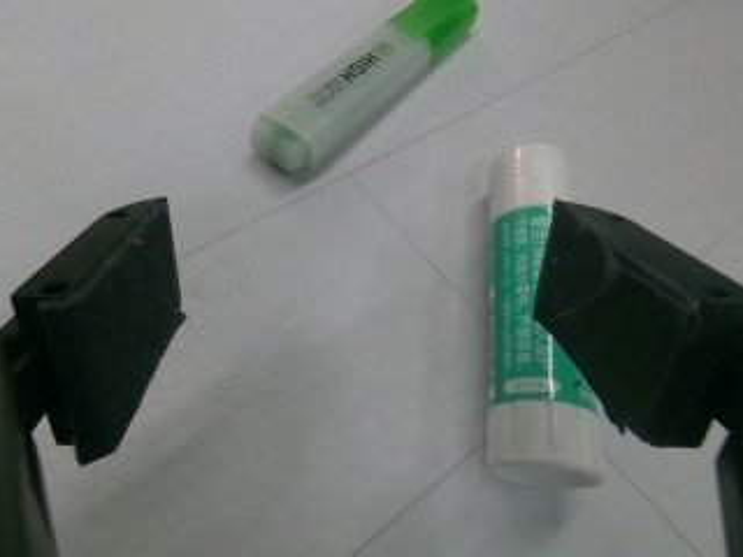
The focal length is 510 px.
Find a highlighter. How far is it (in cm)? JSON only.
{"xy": [323, 112], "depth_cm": 16.8}
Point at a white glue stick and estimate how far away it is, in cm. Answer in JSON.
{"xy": [544, 442], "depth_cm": 11.0}
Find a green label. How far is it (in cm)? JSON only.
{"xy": [539, 377], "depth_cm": 11.7}
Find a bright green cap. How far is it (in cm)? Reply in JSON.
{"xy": [428, 29], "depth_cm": 19.7}
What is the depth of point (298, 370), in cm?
13.8
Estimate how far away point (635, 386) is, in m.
0.077
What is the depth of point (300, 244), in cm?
15.8
